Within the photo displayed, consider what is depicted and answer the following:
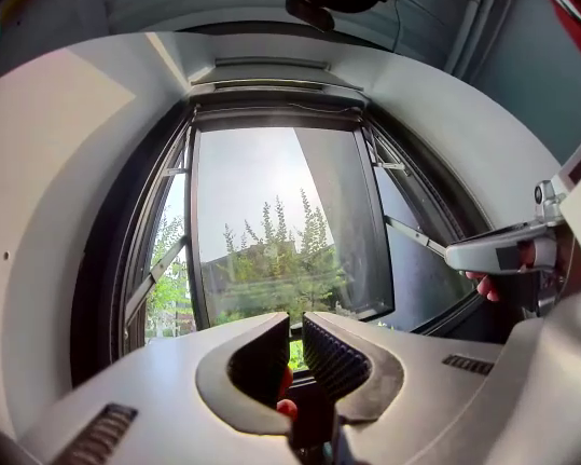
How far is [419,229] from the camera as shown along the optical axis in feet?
1.383

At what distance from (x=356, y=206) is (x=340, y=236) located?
0.460 ft

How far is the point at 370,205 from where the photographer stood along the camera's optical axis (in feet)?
1.955

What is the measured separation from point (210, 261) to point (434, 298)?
0.742m

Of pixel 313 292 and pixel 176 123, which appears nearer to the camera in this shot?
pixel 176 123

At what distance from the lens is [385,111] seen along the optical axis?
19.14 inches

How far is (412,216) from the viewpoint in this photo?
1.468 feet

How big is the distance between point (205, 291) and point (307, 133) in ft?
2.220

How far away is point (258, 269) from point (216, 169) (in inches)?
14.18

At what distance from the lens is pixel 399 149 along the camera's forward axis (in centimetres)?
41.2

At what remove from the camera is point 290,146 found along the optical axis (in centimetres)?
56.5

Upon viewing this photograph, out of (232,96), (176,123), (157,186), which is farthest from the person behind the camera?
(232,96)

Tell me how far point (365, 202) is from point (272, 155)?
40.1cm

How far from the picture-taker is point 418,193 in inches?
15.65

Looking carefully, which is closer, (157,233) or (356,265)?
(157,233)

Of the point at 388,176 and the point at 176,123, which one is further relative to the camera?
the point at 388,176

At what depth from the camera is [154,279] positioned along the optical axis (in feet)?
0.908

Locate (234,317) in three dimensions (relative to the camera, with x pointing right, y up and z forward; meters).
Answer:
(-0.183, -0.274, 0.480)

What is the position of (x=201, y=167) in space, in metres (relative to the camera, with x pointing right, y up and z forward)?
(-0.306, 0.219, 0.500)

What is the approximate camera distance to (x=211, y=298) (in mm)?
468

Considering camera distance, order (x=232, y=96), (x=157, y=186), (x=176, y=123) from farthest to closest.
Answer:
(x=232, y=96) > (x=176, y=123) > (x=157, y=186)

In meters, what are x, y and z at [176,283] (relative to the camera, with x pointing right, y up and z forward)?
(-0.337, -0.148, 0.417)

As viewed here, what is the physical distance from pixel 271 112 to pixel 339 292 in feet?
2.311
